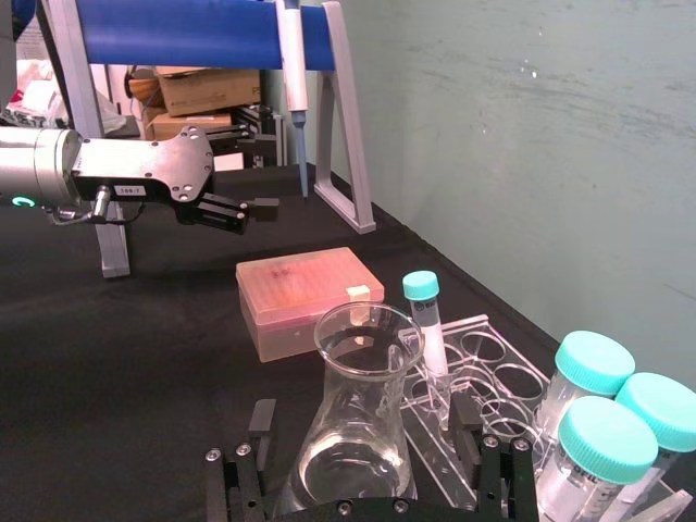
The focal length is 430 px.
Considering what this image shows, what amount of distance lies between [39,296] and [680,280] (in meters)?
0.75

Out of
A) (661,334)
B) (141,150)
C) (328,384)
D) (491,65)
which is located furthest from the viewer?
(491,65)

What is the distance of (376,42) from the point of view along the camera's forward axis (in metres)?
1.05

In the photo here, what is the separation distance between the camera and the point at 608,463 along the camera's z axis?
165 mm

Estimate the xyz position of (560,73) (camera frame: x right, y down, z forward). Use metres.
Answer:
(0.324, -0.286, 0.642)

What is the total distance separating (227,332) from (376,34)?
91.5 centimetres

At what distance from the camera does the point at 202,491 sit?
0.870 feet

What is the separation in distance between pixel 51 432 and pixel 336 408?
237mm

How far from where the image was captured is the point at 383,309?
0.619 feet

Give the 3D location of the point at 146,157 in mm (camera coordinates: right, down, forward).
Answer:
(-149, -78, 317)

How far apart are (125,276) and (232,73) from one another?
135.7cm

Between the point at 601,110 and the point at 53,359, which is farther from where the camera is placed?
the point at 601,110

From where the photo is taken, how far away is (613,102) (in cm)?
58.0

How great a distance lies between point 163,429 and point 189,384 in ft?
0.14

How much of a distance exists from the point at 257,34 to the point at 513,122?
0.48 m

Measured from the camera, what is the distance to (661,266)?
0.57 metres

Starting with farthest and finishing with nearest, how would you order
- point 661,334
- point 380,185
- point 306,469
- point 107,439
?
1. point 380,185
2. point 661,334
3. point 107,439
4. point 306,469

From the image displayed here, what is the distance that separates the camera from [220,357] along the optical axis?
1.201 feet

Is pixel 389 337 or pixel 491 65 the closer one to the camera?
pixel 389 337

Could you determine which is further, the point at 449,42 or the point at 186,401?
the point at 449,42

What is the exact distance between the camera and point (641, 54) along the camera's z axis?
541 mm

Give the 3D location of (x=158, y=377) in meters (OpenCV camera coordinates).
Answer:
(-0.150, 0.093, 0.341)

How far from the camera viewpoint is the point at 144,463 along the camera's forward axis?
27.8 cm
